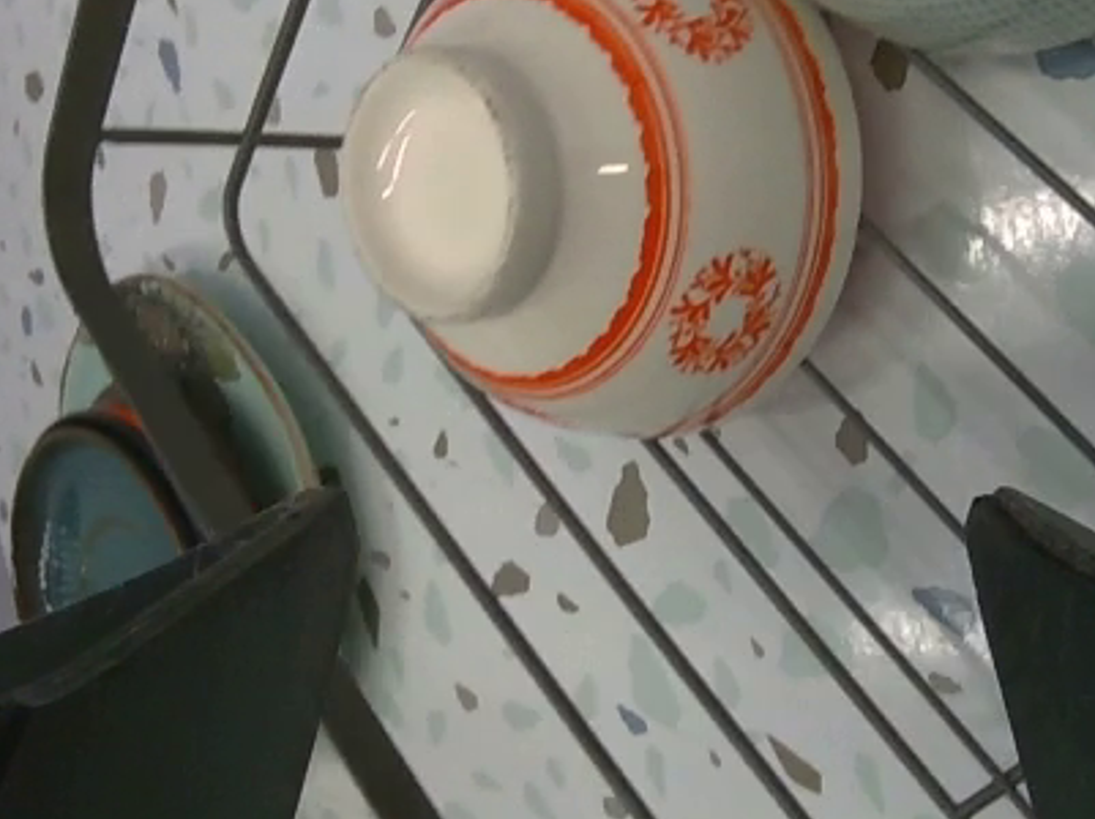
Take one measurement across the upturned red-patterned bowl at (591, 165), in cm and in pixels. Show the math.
Actual size ~ 9.9 cm
Opposite edges: (422, 14), (815, 339)
Apparent size = sqrt((815 - 422)**2 + (339 - 14)**2) = 510 px
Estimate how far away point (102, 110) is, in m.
0.215
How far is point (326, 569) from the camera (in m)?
0.138
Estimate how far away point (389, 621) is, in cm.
37.1
